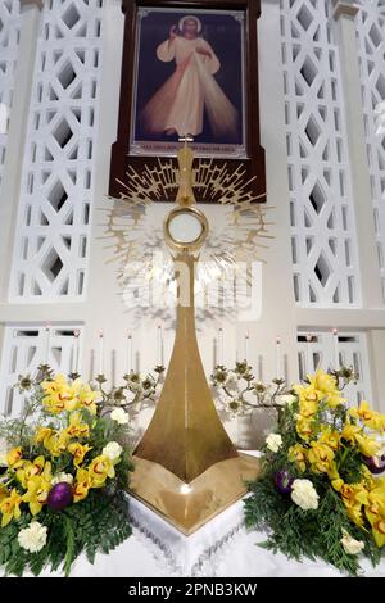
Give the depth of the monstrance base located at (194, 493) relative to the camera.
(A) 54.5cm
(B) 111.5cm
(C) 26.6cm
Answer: (B)
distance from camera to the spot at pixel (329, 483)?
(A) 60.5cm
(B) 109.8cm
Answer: (B)
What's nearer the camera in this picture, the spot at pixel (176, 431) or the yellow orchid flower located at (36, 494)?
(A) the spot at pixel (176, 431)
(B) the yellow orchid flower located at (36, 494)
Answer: (B)
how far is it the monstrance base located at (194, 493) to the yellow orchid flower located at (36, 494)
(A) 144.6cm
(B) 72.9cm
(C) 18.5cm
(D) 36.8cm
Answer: (D)
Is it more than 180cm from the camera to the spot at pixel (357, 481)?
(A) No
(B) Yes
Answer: (A)
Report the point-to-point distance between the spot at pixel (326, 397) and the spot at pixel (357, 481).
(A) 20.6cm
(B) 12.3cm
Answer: (A)
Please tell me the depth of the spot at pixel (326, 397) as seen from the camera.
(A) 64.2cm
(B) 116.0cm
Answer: (B)
